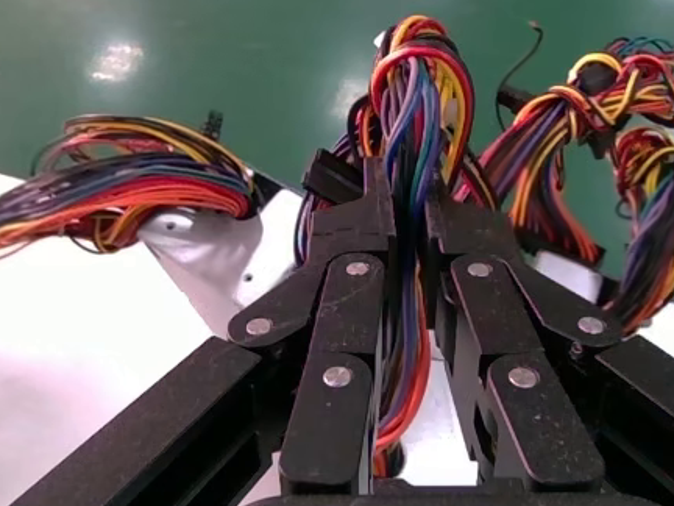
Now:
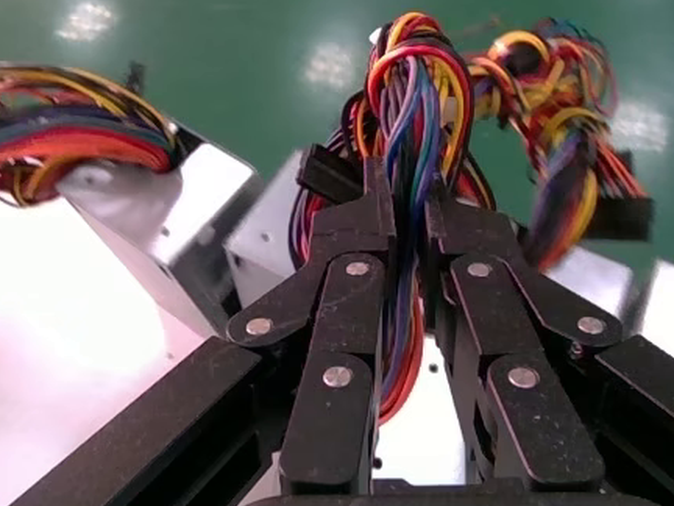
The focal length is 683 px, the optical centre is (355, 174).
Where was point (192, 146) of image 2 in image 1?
[270, 191]
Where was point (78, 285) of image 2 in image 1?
[146, 329]
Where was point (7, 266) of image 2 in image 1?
[75, 311]
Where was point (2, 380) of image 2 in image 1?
[74, 425]
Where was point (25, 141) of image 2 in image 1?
[109, 190]
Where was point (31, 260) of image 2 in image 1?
[99, 304]
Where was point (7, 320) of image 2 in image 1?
[76, 365]
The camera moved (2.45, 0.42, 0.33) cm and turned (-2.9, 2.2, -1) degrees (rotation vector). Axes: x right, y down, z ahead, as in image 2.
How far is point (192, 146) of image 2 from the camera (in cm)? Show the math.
Match in image 1: (270, 191)
Lens distortion: small
With the camera's turn undone = (270, 191) rotated by (2.9, -2.2, 1) degrees = (243, 155)
Disparity in x = 243 - 192 = 51 px
Pixels from centre = 243 - 355 = -112 px
Depth = (focal length * move right - pixels from centre * move ahead) / disparity = (683 * 2.45 - (-112) * 0.33) / 51 = (1673.35 - (-36.96)) / 51 = 1710.31 / 51 = 33.5 cm
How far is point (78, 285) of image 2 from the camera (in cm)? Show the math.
Match in image 1: (146, 329)
Lens distortion: small
With the camera's turn undone = (146, 329) rotated by (2.9, -2.2, 1) degrees = (117, 291)
Disparity in x = 117 - 78 = 39 px
Pixels from centre = 117 - 355 = -238 px
Depth = (focal length * move right - pixels from centre * move ahead) / disparity = (683 * 2.45 - (-238) * 0.33) / 39 = (1673.35 - (-78.54)) / 39 = 1751.89 / 39 = 44.9 cm
